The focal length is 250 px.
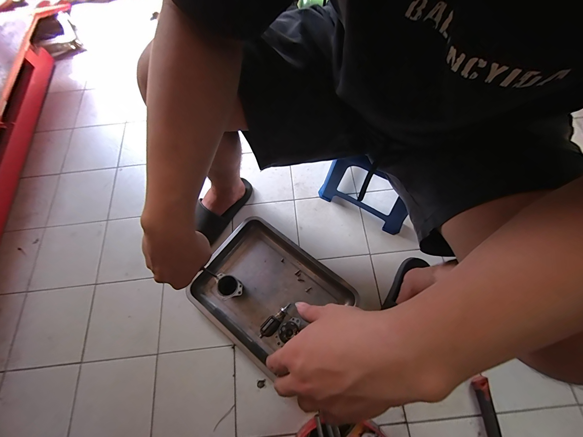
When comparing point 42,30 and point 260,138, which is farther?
point 42,30

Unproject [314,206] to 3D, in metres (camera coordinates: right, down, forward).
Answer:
(0.071, -0.039, 0.781)

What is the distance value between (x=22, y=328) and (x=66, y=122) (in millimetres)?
694

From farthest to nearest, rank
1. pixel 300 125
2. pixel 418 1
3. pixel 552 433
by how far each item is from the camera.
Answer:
pixel 552 433 → pixel 300 125 → pixel 418 1

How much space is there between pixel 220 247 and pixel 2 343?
620 mm

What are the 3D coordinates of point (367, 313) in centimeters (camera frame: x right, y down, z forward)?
(5.9, 7.4, 19.4)

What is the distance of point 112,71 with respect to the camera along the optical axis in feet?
4.031

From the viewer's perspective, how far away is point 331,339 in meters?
0.196

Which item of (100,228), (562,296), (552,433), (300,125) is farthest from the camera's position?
(100,228)

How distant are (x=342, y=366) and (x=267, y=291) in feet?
1.722

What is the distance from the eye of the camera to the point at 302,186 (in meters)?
0.805

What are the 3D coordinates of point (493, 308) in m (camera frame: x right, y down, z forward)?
(0.131, 0.058, 0.163)

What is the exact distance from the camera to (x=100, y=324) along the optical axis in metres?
0.678

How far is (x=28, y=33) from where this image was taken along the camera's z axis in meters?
0.904

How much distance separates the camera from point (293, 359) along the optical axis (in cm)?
21.8

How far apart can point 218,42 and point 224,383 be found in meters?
0.696

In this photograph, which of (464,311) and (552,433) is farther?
(552,433)

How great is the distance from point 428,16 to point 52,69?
4.557 ft

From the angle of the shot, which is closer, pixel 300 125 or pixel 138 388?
pixel 300 125

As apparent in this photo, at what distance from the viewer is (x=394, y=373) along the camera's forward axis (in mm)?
162

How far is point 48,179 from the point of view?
0.837 metres

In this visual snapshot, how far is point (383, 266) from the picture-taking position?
705mm

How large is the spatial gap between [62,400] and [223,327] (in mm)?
430
